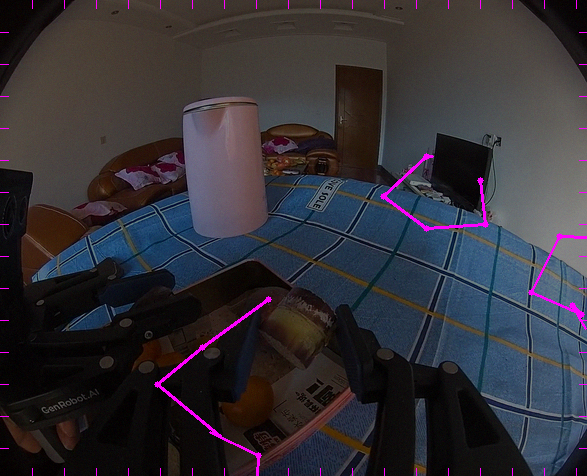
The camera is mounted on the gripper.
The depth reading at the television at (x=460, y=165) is 1.25 meters.
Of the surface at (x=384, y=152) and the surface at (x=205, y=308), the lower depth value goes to the surface at (x=205, y=308).
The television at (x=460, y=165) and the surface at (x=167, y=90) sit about 4.02 meters from each other.
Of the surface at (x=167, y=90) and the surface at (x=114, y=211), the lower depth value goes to the surface at (x=114, y=211).
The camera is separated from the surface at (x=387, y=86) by 3.07 meters.
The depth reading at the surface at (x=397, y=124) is 2.94 meters.
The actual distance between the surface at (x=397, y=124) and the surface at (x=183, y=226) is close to 3.72 meters.
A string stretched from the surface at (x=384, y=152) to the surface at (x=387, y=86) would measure 1.38 meters.
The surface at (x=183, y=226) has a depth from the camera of 0.38 meters.
